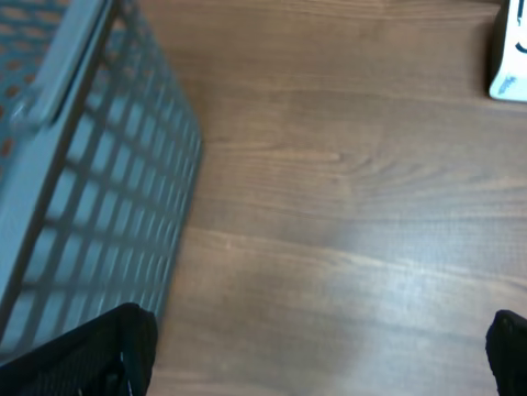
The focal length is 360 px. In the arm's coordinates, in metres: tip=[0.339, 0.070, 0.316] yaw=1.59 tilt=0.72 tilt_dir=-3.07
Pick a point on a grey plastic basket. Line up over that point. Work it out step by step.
Grey plastic basket: at (82, 128)
Where the gripper would land: (328, 303)
Offset right in the image ~ -0.149 m
Offset up in the image ~ 0.106 m
Image right, in the arm's axes = (cos(yaw), sin(yaw)) = (cos(1.59), sin(1.59)) = (-0.019, 1.000)
Image up, in the arm's axes = (-sin(yaw), cos(yaw)) = (-1.000, -0.019)
Move = offset right * image right + offset up * image up = -0.149 * (-0.019, 1.000) + 0.106 * (-1.000, -0.019) = (-0.103, -0.151) m
New position = tip + move = (0.339, 0.070) + (-0.103, -0.151) = (0.236, -0.081) m
Length of the move = sqrt((-0.103)**2 + (-0.151)**2) = 0.183 m
Lined up already (within 0.02 m)? 0.183 >= 0.02, so no
